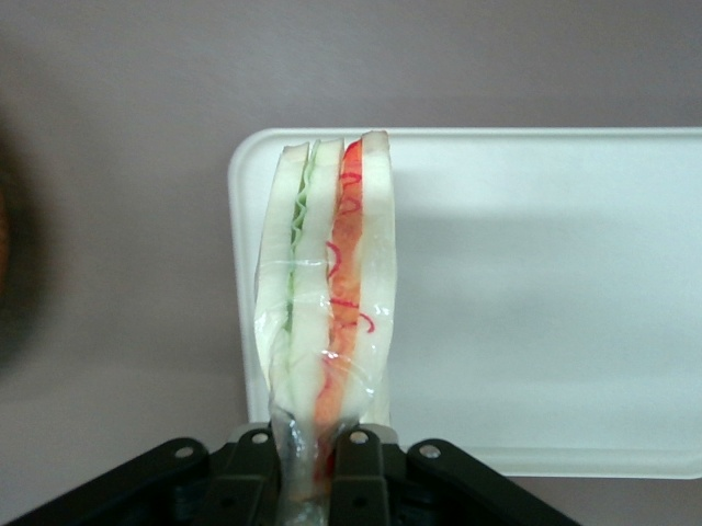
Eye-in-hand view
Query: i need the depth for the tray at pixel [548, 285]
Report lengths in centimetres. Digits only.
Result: 30.7
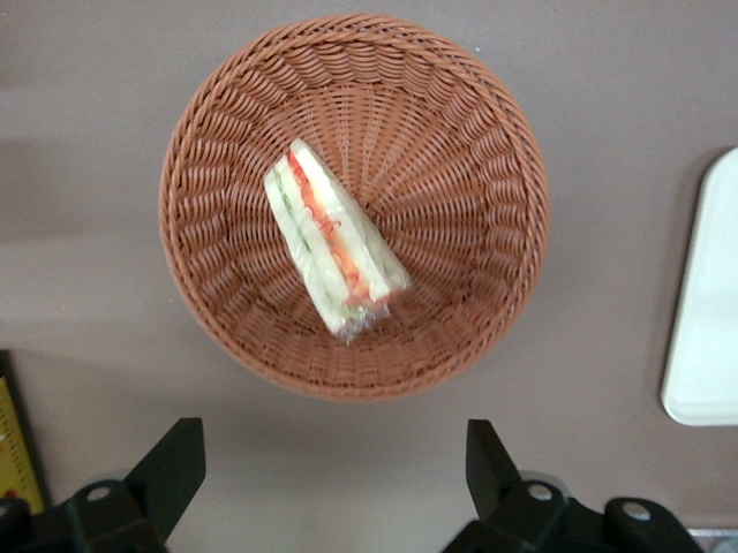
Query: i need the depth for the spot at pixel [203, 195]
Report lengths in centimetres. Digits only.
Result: 35.4
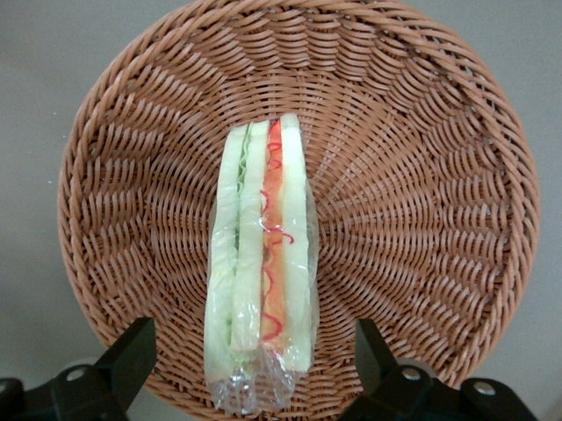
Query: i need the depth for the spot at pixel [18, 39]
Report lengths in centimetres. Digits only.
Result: 24.1
